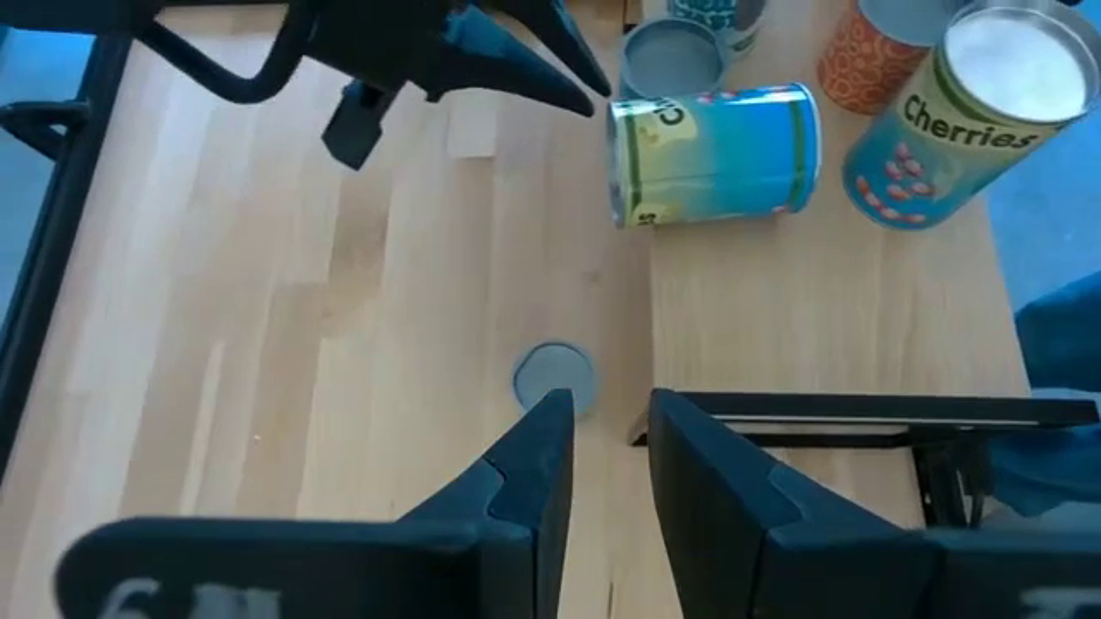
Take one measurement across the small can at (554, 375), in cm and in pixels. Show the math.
Real size ≈ 6.3 cm
Edge pixels: (513, 373), (596, 379)
Size in the image = sqrt((596 - 513)^2 + (379 - 373)^2) = 83 px
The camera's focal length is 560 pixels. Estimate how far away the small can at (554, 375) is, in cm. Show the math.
Depth = focal length * real size / size in the image = 560 * 6.3 / 83 = 42.5 cm
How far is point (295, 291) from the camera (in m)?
0.487
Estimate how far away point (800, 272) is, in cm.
31.6
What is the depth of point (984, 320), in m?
0.302
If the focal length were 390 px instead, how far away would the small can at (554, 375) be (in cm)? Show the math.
Depth = focal length * real size / size in the image = 390 * 6.3 / 83 = 29.6 cm
